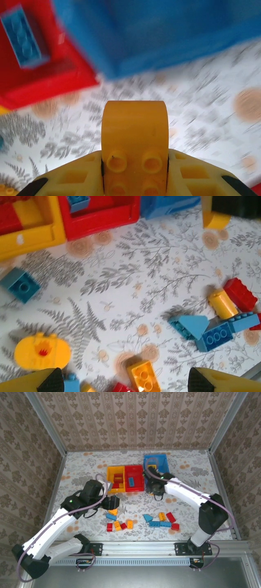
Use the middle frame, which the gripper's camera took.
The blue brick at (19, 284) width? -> 41 millimetres
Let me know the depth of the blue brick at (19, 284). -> 251 millimetres
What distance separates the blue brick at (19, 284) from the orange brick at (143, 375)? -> 206 millimetres
